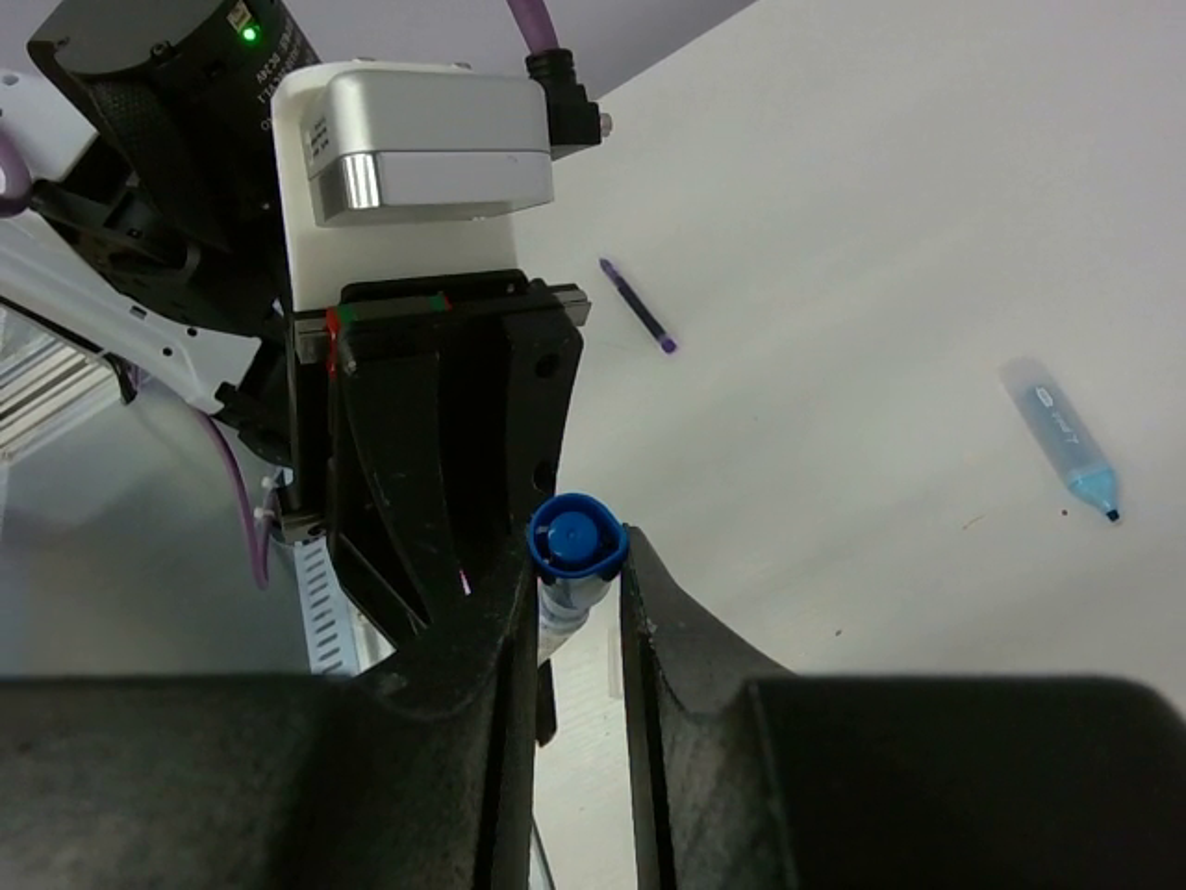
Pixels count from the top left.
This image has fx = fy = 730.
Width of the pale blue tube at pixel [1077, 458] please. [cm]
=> 2.4 cm.
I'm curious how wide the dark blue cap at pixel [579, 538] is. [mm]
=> 17 mm.
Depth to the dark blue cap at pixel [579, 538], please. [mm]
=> 125 mm.
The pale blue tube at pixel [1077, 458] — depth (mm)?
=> 389 mm.
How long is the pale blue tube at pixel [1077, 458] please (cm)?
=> 11.0 cm.
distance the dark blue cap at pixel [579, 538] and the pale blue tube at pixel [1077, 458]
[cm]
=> 37.5 cm.
